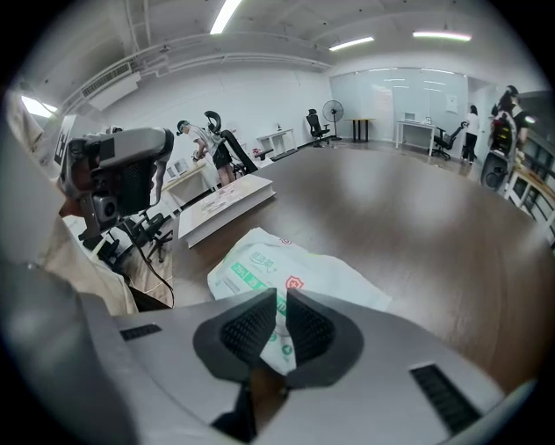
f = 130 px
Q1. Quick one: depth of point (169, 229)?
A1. Judging by eye, point (169, 229) is 233.5 centimetres from the camera.

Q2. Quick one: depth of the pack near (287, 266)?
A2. Judging by eye, the pack near (287, 266) is 13.4 centimetres from the camera.

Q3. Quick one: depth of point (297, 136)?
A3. Judging by eye, point (297, 136) is 385.7 centimetres from the camera.

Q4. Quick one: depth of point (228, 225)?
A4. Judging by eye, point (228, 225) is 31.8 centimetres from the camera.

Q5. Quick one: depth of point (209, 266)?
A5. Judging by eye, point (209, 266) is 23.1 centimetres from the camera.

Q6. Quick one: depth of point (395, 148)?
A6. Judging by eye, point (395, 148) is 254.8 centimetres from the camera.

